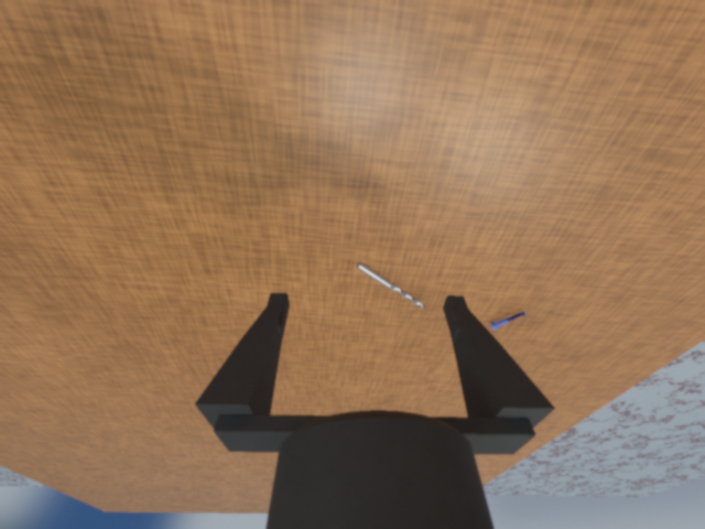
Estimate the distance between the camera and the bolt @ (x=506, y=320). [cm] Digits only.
27.3

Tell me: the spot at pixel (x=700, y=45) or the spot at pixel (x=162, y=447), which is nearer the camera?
spot at pixel (x=700, y=45)

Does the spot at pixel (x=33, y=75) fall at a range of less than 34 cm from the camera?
Yes

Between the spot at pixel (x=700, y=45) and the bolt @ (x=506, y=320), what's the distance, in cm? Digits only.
20.8

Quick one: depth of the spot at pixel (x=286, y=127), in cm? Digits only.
16.5

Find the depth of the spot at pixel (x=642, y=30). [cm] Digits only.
13.8

